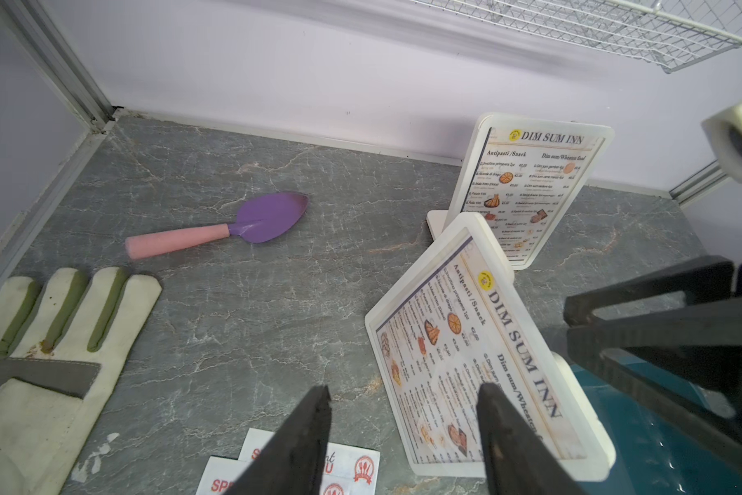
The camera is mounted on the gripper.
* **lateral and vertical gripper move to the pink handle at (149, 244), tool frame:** left by 11.6 in / down by 2.4 in
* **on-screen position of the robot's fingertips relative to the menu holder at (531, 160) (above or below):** below
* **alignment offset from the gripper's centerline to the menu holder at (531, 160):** right by 6.0 in / up by 1.0 in
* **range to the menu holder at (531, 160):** 12.5 in
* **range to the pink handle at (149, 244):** 12.9 in
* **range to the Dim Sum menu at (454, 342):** 9.1 in
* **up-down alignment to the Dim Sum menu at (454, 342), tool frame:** down by 3.4 in
